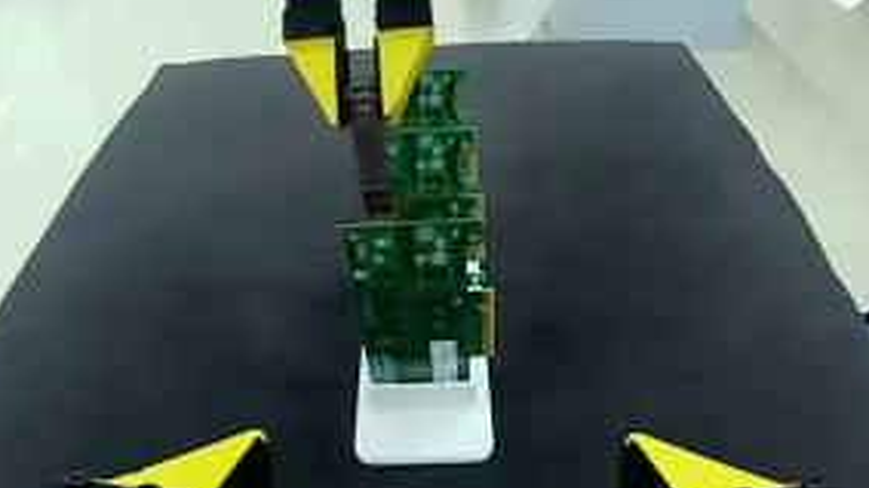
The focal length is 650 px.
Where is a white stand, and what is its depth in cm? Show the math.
Position in the image: (406, 422)
Edge pixels: (357, 411), (489, 411)
Span in pixels = 489 - 357 = 132 px
Real span ≈ 7.9 cm
Depth = focal length * real span / span in pixels = 650 * 7.9 / 132 = 38.9 cm
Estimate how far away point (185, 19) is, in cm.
299.4
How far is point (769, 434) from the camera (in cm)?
35.2
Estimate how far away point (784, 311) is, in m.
0.43
